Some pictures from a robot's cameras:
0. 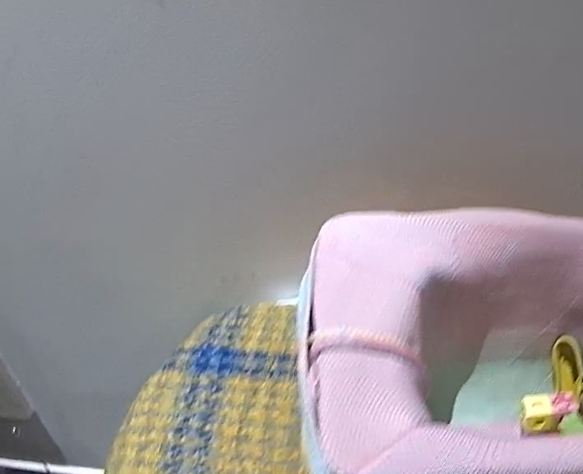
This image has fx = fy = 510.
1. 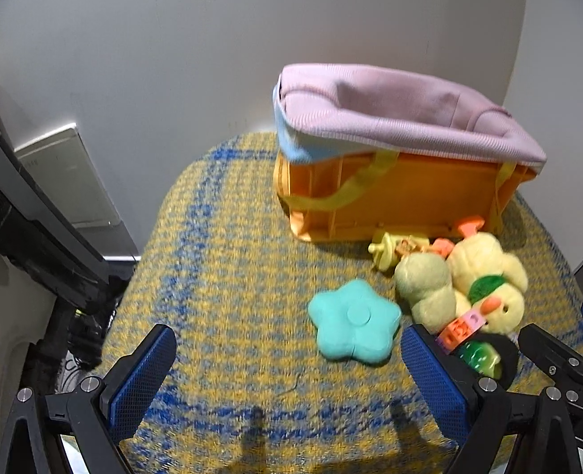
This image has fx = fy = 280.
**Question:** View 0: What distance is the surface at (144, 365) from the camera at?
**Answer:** Seen from the camera, the surface at (144, 365) lies at a depth of 22.2 in.

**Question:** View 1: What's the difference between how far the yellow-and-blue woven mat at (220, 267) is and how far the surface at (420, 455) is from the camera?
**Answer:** Relative to the surface at (420, 455), the yellow-and-blue woven mat at (220, 267) is further back by 4.8 in.

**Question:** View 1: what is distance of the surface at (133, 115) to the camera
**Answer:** In camera coordinates, the surface at (133, 115) has a depth of 16.4 in.

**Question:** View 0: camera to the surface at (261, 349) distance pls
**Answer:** The surface at (261, 349) is at a depth of 17.0 in.

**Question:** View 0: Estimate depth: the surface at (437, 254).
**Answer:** The distance from the camera to the surface at (437, 254) is 12.0 in.

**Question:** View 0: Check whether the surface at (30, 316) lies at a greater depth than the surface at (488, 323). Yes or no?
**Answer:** Yes

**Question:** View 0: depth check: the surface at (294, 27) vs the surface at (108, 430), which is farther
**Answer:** Looking at the surface at (294, 27) and the surface at (108, 430), the one further back is the surface at (108, 430).

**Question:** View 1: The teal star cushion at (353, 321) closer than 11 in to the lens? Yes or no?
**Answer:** Yes

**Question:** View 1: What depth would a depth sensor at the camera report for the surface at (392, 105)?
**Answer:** The surface at (392, 105) lies at roughly 12.7 in from the camera.

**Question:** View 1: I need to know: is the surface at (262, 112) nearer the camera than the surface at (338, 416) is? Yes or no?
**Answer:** No

